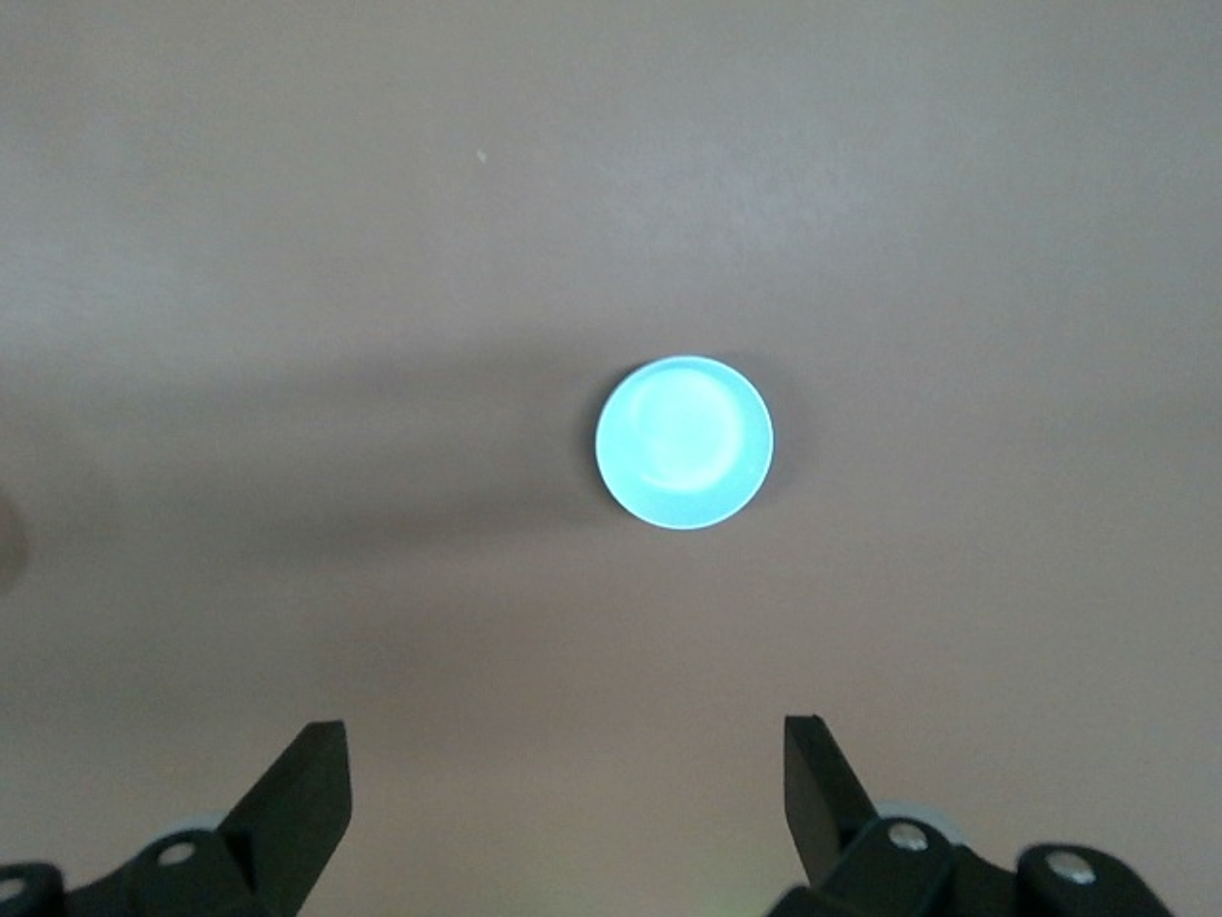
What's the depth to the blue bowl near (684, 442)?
0.545 m
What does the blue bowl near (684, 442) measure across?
0.127 m
